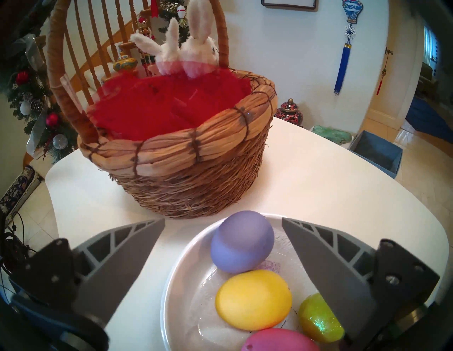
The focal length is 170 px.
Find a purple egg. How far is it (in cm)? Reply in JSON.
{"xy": [243, 240], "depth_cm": 11.3}
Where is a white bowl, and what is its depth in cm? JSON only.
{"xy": [192, 325], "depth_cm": 11.7}
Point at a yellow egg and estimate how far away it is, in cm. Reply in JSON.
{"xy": [254, 300], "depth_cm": 10.2}
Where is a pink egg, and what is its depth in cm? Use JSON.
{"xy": [268, 339], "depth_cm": 8.4}
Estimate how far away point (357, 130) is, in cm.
114.5
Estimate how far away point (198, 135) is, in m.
0.117
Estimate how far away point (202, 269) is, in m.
0.144
